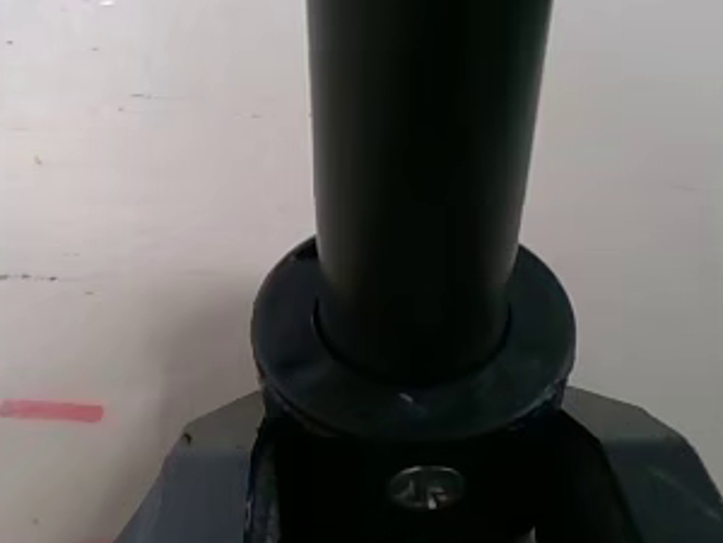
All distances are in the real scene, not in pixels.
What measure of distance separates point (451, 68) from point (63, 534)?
0.063 meters

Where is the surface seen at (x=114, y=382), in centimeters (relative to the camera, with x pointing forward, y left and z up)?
(10.8, 2.9, -1.3)

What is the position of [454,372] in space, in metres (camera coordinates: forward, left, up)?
(0.079, -0.008, -0.008)

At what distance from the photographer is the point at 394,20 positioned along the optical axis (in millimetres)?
62

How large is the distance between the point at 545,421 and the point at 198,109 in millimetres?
85

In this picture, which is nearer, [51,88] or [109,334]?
[109,334]

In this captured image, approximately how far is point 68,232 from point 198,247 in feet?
0.057

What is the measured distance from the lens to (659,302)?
0.412 ft

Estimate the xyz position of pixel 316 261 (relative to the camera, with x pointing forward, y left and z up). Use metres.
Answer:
(0.090, 0.004, 0.001)

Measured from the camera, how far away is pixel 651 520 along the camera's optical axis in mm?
69

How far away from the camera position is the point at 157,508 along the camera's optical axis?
71mm

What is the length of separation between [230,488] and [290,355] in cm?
1.4

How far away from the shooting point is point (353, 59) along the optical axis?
0.065m

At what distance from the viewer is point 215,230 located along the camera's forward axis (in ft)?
0.416

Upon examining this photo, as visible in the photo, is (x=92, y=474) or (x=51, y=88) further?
(x=51, y=88)

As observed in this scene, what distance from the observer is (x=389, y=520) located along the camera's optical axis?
8.0 cm

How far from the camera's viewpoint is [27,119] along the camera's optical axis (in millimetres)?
140

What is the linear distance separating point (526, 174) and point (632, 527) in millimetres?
27

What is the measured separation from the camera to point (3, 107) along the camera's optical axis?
14.1 centimetres
